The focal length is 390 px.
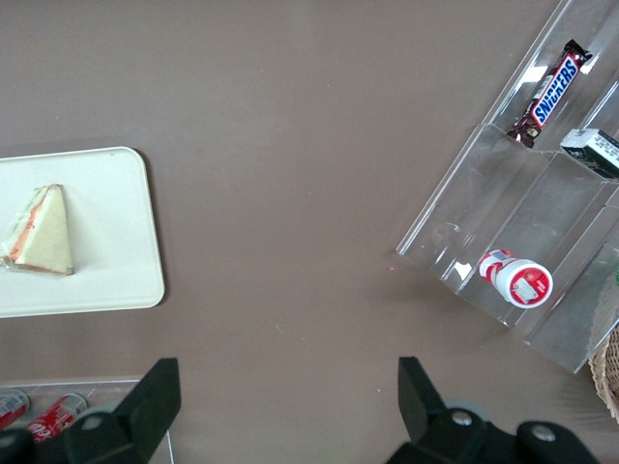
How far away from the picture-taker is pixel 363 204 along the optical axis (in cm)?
58.9

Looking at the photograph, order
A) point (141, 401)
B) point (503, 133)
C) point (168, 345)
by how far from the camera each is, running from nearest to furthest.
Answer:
point (141, 401) → point (503, 133) → point (168, 345)

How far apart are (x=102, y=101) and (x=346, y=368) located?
0.569 meters

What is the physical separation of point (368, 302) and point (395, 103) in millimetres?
306

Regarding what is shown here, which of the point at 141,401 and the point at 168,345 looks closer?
the point at 141,401

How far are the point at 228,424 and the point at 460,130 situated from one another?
24.04 inches

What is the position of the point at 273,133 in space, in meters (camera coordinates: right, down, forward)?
(-0.064, -0.144, 0.577)

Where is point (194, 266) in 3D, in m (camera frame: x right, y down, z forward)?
(-0.194, 0.060, 0.618)

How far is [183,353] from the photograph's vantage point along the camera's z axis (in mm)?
648

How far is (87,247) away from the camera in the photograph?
625mm

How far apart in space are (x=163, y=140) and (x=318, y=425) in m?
0.531

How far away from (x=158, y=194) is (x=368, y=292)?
36.5 cm

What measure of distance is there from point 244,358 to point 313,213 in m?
0.271

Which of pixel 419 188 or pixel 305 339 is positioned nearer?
pixel 419 188

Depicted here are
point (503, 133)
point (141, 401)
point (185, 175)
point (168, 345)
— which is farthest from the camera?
point (168, 345)

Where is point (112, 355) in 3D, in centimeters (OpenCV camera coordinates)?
(-34.5, 21.5, 65.7)

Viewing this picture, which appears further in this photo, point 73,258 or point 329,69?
point 73,258

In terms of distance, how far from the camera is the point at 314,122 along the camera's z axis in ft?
1.871

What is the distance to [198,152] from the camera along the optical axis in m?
0.589

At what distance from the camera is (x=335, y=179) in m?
0.584

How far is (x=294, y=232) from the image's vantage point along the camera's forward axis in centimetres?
60.1

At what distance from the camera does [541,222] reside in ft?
1.880

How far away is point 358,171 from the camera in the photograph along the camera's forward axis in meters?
0.580
